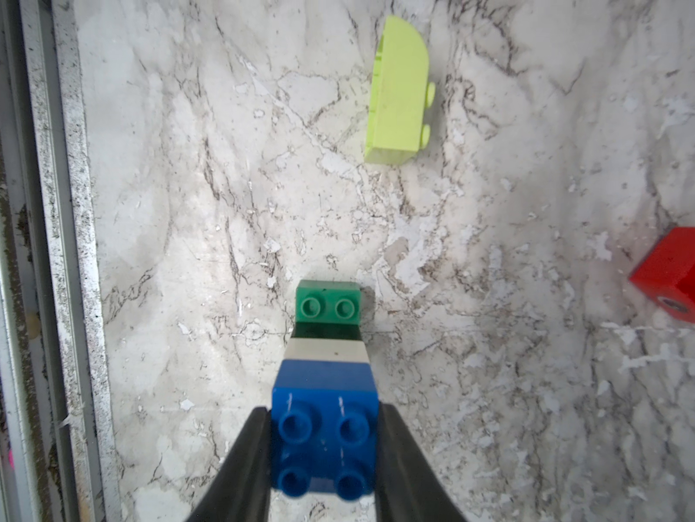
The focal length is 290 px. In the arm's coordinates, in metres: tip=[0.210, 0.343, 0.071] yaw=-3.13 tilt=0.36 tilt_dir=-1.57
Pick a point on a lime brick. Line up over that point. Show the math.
Lime brick: pixel (397, 91)
Spot straight below the gripper: (317, 426)
Offset right in the picture: about 0.031 m
Offset up in the picture: about 0.112 m
Picture right, in the arm's axes = (cos(yaw), sin(yaw)) = (cos(-3.13), sin(-3.13)) = (-1.000, -0.012)
Picture up, in the arm's axes = (-sin(yaw), cos(yaw)) = (0.012, -1.000)
Move = offset right * picture right + offset up * picture up = 0.031 * (-1.000, -0.012) + 0.112 * (0.012, -1.000) = (-0.030, -0.112) m
New position = tip + move = (0.210, 0.343) + (-0.030, -0.112) = (0.180, 0.231) m
Length of the move = sqrt((-0.030)^2 + (-0.112)^2) = 0.116 m
Already lined up (within 0.02 m)? 0.116 >= 0.02, so no
